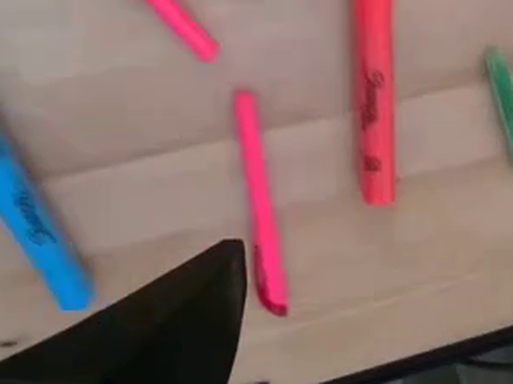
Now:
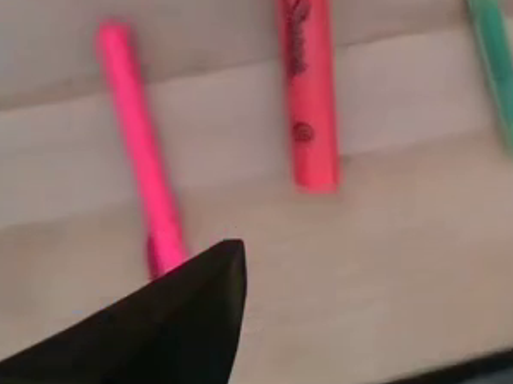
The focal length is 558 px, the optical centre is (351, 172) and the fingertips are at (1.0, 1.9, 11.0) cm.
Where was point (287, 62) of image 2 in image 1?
[362, 115]
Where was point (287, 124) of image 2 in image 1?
[359, 158]
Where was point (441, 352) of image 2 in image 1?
[462, 329]
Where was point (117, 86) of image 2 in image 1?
[246, 135]
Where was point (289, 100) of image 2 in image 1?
[361, 141]
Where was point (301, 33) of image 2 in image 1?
[374, 95]
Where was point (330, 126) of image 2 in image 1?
[391, 158]
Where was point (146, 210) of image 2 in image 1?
[256, 222]
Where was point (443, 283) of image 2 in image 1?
[465, 273]
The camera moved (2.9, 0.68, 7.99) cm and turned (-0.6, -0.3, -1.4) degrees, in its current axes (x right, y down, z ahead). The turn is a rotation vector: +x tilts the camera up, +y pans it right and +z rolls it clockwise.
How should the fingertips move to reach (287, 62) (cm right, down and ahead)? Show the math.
Same point in image 1: (362, 115)
Lens distortion: small
Corrected for the turn = (362, 115) rotated by (0.6, 0.3, 1.4) degrees = (366, 109)
Disparity in x = 366 - 287 = 79 px
Pixels from centre = 366 - 351 = 15 px
Depth = (focal length * move right - pixels from centre * move ahead) / disparity = (558 * 2.9 - 15 * 7.99) / 79 = (1618.2 - 119.85) / 79 = 1498.35 / 79 = 19.0 cm
Right of the camera = (x - centre x) * depth / focal length = (287 - 351) * 19.0 / 558 = -2.2 cm
Down from the camera = (y - centre y) * depth / focal length = (62 - 172) * 19.0 / 558 = -3.7 cm
From the fingertips = (right, down, depth) - fingertips = (-2.2, -3.7, 19.0) - (1.0, 1.9, 11.0) = (-3.2, -5.6, 8.0) cm
Between the fingers? no
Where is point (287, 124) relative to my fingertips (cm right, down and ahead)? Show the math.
Same point in image 1: (359, 158)
Lens distortion: small
Corrected for the turn = (359, 158) rotated by (0.6, 0.3, 1.4) degrees = (362, 152)
Disparity in x = 362 - 287 = 75 px
Pixels from centre = 362 - 351 = 11 px
Depth = (focal length * move right - pixels from centre * move ahead) / disparity = (558 * 2.9 - 11 * 7.99) / 75 = (1618.2 - 87.89) / 75 = 1530.31 / 75 = 20.4 cm
Right of the camera = (x - centre x) * depth / focal length = (287 - 351) * 20.4 / 558 = -2.3 cm
Down from the camera = (y - centre y) * depth / focal length = (124 - 172) * 20.4 / 558 = -1.8 cm
From the fingertips = (right, down, depth) - fingertips = (-2.3, -1.8, 20.4) - (1.0, 1.9, 11.0) = (-3.3, -3.7, 9.4) cm
Between the fingers? no
